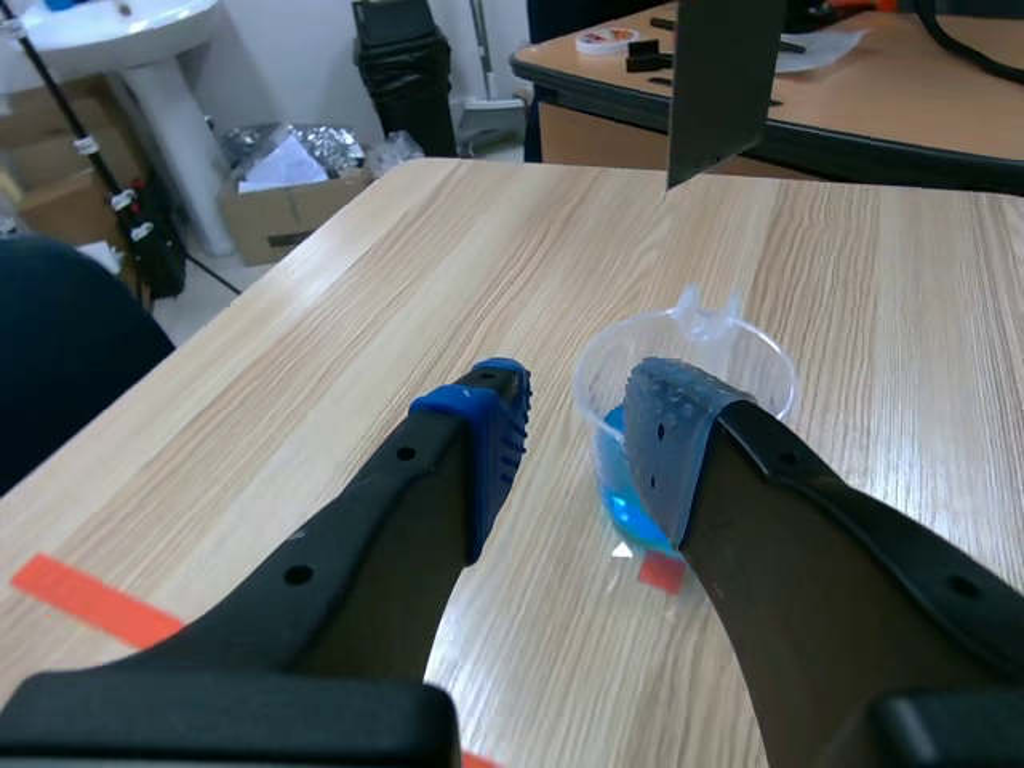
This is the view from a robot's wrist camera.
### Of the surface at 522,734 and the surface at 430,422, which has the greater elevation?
It's the surface at 430,422.

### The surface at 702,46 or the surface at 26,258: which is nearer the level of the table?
The surface at 26,258 is lower.

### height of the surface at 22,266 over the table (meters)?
Its height is 0.037 m.

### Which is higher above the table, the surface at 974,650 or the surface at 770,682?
The surface at 974,650 is higher.

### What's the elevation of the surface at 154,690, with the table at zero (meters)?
Its height is 0.220 m.

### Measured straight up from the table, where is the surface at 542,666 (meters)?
Its height is 0.000 m.

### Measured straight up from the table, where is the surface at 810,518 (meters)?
Its height is 0.192 m.

